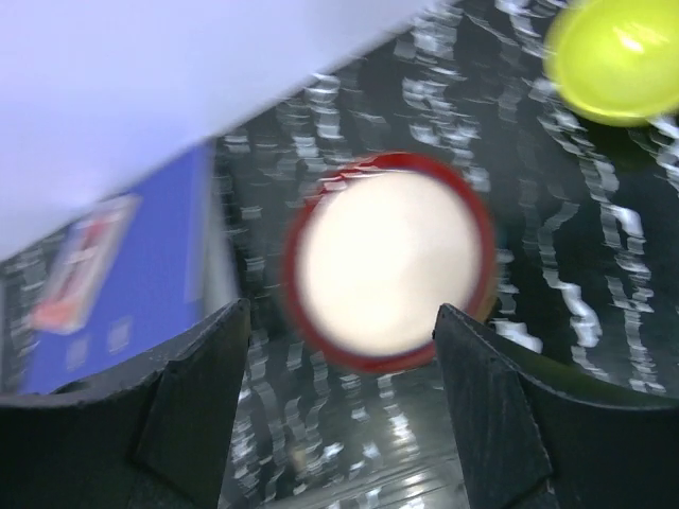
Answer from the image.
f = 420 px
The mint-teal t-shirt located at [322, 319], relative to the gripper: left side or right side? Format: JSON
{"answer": null}
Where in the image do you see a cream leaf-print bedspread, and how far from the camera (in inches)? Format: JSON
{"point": null, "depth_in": null}
